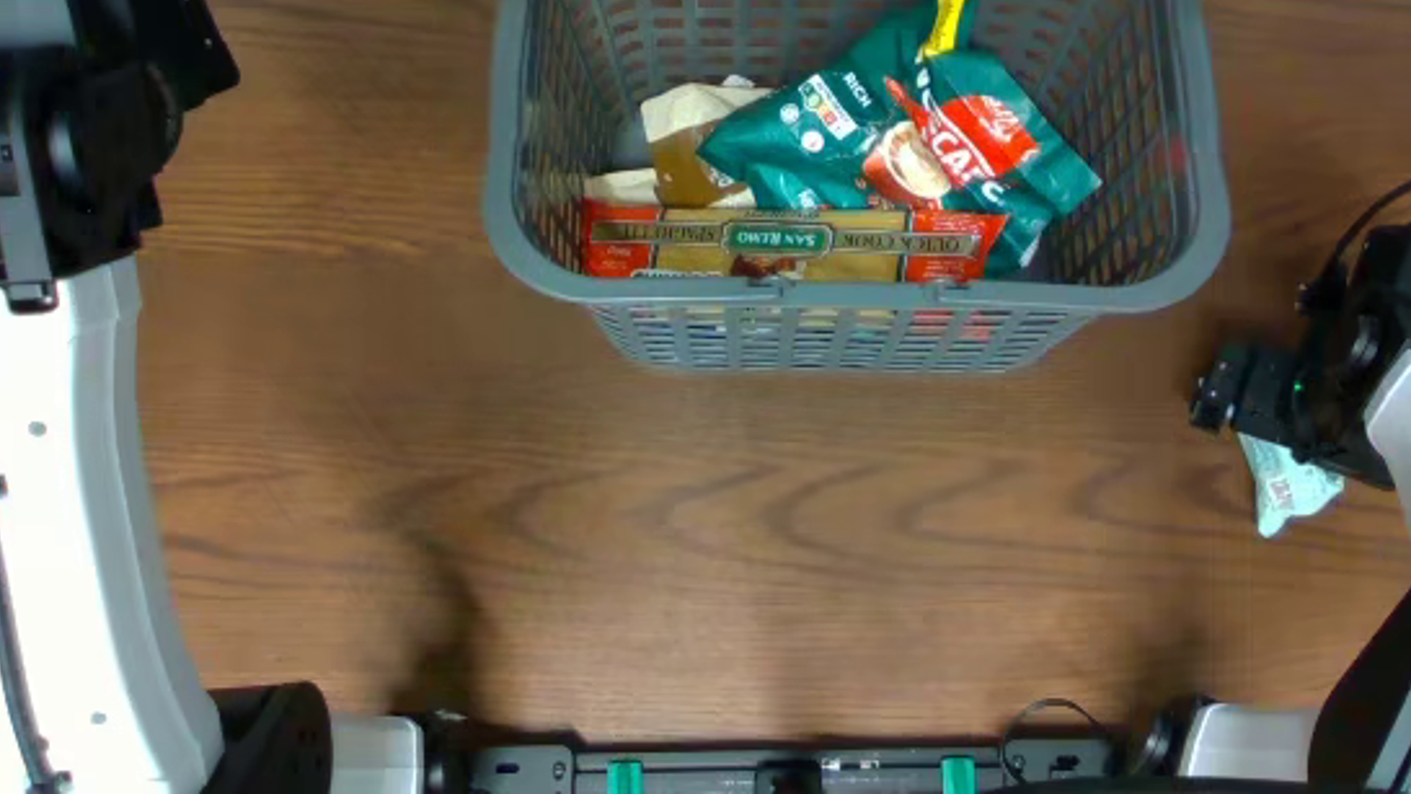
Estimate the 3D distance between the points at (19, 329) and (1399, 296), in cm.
68.0
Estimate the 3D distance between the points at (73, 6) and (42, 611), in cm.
18.4
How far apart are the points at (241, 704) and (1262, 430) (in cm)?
64.6
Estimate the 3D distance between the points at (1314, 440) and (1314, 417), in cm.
3.8
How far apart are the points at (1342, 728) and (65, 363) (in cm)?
48.5
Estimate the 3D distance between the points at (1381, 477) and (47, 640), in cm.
76.1
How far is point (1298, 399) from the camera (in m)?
0.756
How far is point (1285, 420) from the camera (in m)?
0.786
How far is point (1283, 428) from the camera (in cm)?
79.6
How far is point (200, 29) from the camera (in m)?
0.520
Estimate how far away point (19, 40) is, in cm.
36.4
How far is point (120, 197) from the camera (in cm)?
35.5
